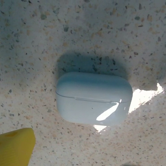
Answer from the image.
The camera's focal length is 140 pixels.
Input: So if I just push forward from here, do I pass within 40 mm of the white case at (93, 98)?
Output: yes
Input: In the approach direction, what's the distance between the fingertips and the white case at (93, 98)? Roughly is fine.
Output: Approx. 18 mm.
